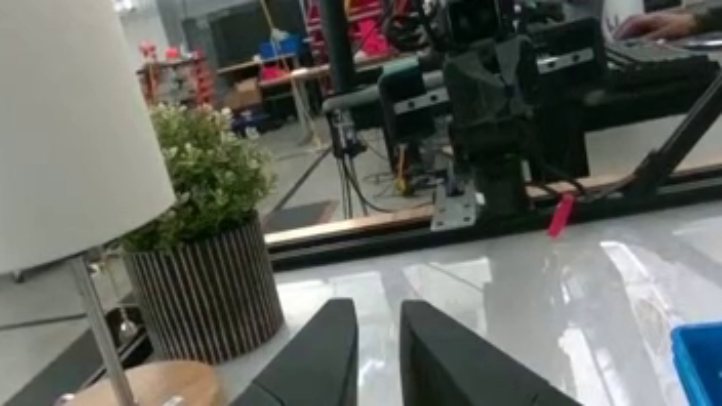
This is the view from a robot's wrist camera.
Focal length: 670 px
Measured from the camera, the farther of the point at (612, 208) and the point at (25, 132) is the point at (612, 208).
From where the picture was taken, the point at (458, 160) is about 0.704 metres away.
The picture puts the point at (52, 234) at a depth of 0.378 metres.
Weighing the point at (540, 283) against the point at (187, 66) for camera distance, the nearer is the point at (540, 283).
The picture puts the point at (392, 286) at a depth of 0.635 metres.
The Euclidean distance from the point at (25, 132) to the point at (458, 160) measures 0.446 metres.
